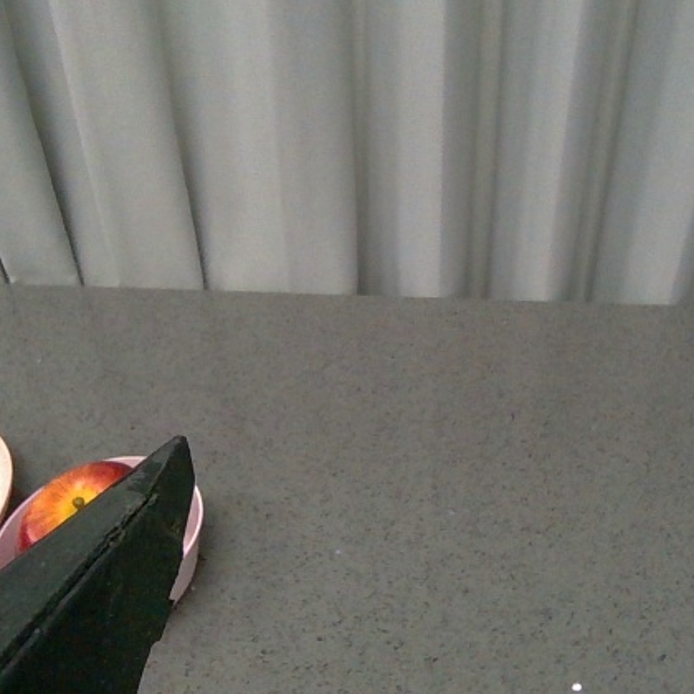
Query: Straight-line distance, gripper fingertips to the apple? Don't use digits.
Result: Fourteen inches
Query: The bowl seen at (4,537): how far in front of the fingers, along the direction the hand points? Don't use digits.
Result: Eight inches
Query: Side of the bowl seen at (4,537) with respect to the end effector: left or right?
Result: Left
